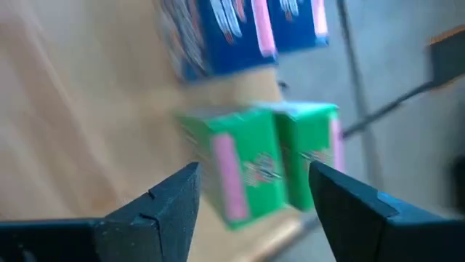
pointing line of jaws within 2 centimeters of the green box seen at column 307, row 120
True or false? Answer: false
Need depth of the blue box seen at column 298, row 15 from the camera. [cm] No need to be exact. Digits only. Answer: 14
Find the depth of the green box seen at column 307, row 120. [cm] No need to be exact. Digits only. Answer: 15
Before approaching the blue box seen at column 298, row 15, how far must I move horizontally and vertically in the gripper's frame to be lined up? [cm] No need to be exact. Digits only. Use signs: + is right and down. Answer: (3, -7)
